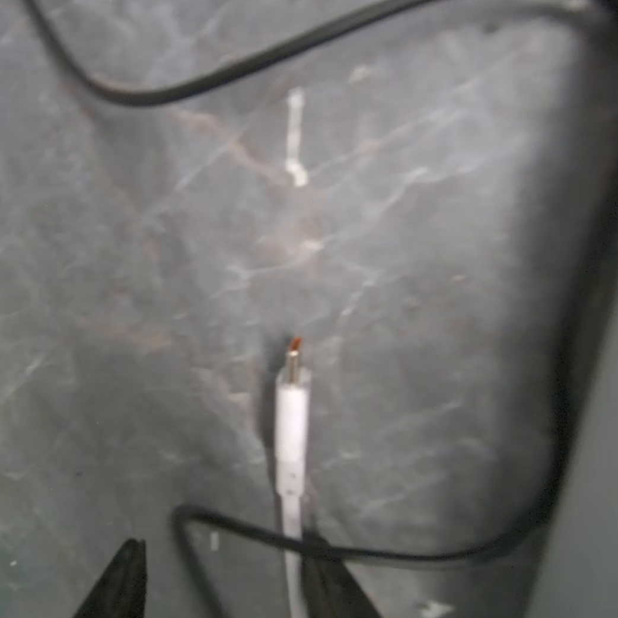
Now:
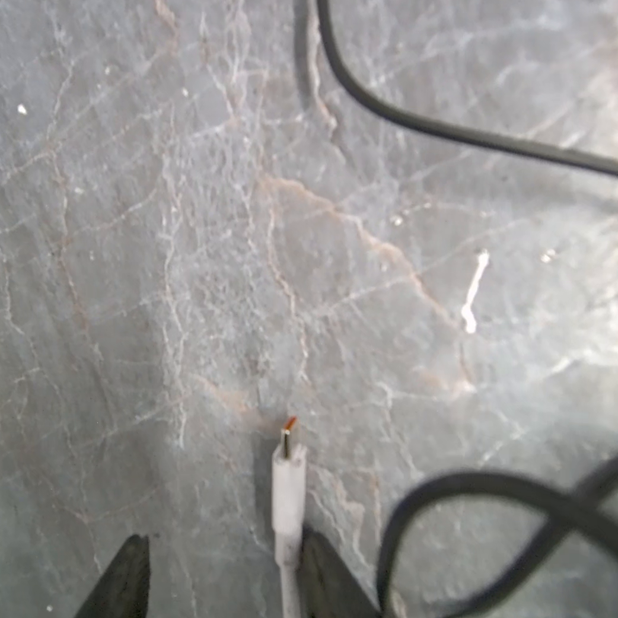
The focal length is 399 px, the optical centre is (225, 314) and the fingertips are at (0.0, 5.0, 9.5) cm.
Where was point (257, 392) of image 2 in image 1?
[124, 311]
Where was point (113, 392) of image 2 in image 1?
out of view
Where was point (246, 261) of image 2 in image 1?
[74, 177]
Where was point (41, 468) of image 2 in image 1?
out of view
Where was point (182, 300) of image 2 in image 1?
[30, 238]
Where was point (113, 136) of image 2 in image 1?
out of view
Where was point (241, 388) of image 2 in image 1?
[108, 311]
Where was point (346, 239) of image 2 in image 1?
[160, 121]
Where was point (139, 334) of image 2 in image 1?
[3, 285]
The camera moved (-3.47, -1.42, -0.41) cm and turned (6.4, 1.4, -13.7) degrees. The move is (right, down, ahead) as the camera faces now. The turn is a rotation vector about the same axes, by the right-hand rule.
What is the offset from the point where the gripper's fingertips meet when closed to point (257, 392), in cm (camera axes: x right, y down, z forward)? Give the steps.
Same point in image 1: (124, 311)
Lens distortion: small
Without the rotation = (124, 311) rotated by (-6.4, -1.4, 13.7) degrees = (112, 330)
Disparity in x = 112 - 257 = -145 px
Pixels from centre = 112 - 225 = -113 px
Depth = (focal length × move right - pixels from centre × move ahead) / disparity = (399 × (-3.47) - (-113) × (-0.41)) / (-145) = (-1384.53 - 46.33) / (-145) = -1430.86 / (-145) = 9.9 cm
Right of the camera = (x - centre x) × depth / focal length = (257 - 225) × 9.9 / 399 = 0.8 cm
Down from the camera = (y - centre y) × depth / focal length = (392 - 314) × 9.9 / 399 = 1.9 cm
From the fingertips = (right, down, depth) - fingertips = (0.8, 1.9, 9.9) - (0.0, 5.0, 9.5) = (0.8, -3.1, 0.4) cm
Would closing now pinch that exact spot? no
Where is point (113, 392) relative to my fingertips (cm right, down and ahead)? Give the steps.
Same point in image 1: out of view, so can't triangulate
Estimated depth ≈ 11.0 cm
Right of the camera ≈ -3.1 cm
Down from the camera ≈ 2.0 cm
From the fingertips = (right, down, depth) - fingertips = (-3.1, 2.0, 11.0) - (0.0, 5.0, 9.5) = (-3.1, -3.0, 1.5) cm
Would closing now pinch that exact spot? no
